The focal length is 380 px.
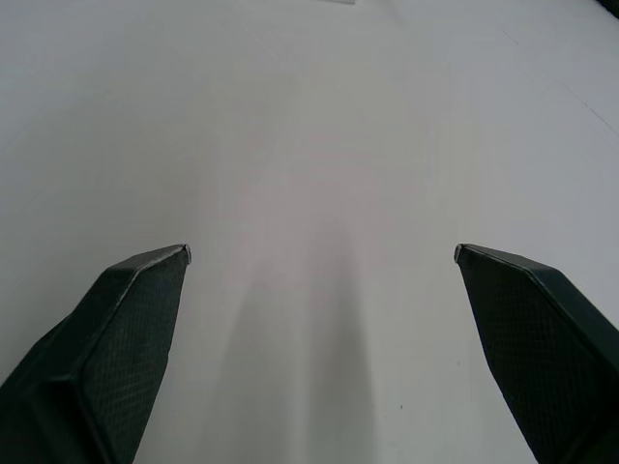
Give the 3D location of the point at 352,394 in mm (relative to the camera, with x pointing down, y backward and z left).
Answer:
(54, -127, -15)

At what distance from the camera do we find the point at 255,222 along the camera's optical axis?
15.6cm

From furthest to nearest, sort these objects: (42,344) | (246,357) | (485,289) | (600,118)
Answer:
1. (600,118)
2. (246,357)
3. (485,289)
4. (42,344)

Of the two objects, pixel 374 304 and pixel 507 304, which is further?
pixel 374 304

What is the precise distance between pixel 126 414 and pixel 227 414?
5.3 centimetres

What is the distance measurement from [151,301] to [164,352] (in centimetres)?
1.4

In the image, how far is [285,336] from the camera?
0.13m

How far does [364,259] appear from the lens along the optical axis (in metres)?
0.16

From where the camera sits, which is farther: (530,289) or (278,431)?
(278,431)

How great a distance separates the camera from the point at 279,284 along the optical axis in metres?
0.14

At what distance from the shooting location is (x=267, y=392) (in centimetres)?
12.0

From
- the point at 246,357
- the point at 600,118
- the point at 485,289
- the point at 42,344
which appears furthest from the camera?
the point at 600,118

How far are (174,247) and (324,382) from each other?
68 millimetres

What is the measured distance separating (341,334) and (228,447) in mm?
52

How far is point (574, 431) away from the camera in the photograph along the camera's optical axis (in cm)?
6.0

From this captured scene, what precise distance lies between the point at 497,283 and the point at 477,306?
13 millimetres

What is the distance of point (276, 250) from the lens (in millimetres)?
151

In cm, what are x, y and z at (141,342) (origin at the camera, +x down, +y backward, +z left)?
(2.1, -7.1, 3.1)

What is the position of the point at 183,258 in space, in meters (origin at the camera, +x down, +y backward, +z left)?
(0.007, -0.098, 0.031)

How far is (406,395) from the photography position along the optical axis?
129 millimetres

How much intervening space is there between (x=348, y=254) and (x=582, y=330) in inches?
4.08

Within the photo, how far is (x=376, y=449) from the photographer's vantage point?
0.12 m
